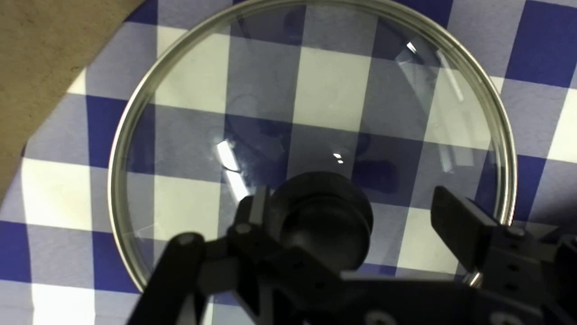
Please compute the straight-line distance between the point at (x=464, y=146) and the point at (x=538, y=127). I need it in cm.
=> 4.8 cm.
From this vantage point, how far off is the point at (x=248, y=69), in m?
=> 0.194 m.
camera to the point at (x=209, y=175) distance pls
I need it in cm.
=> 21.0 cm.
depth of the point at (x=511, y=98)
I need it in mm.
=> 202 mm.
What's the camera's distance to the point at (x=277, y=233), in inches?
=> 6.6 in.
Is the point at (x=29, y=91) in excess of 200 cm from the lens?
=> No.
